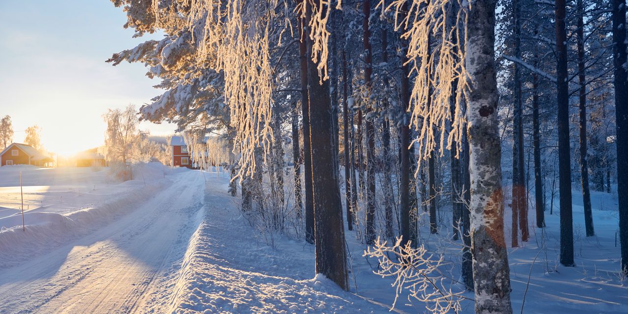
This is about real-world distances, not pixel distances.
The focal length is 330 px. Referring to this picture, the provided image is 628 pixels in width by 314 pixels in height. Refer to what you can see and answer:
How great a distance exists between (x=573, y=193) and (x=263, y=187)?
3077 cm

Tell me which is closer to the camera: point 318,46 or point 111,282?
point 318,46

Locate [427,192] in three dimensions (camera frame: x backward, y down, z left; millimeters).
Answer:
(-17750, 1911, -6188)

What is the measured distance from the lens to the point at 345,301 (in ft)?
18.1

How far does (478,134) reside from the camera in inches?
125

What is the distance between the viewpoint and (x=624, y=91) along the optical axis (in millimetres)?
8477

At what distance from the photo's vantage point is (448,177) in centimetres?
2464

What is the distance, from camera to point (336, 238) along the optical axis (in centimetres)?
625

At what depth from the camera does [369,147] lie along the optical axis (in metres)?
11.0

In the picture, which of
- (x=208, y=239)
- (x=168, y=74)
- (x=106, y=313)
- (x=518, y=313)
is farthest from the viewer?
(x=168, y=74)

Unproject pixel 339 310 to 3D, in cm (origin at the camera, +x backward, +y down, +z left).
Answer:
(-518, 244, -41)

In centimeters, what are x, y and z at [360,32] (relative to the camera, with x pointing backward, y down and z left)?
(-1315, -504, -187)

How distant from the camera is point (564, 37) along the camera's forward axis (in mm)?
9664

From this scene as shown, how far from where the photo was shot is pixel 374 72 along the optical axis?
40.5 ft

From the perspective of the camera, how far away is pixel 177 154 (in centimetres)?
6981

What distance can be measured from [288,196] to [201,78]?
21.8 ft

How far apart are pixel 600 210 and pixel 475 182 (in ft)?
90.2

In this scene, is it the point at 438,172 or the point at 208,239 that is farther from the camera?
the point at 438,172

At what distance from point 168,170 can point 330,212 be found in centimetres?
4651

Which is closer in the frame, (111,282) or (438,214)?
(111,282)

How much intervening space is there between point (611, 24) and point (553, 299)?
46.2ft

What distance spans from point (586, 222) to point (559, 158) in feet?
24.6

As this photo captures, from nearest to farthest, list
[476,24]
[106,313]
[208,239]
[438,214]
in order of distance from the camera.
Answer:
1. [476,24]
2. [106,313]
3. [208,239]
4. [438,214]
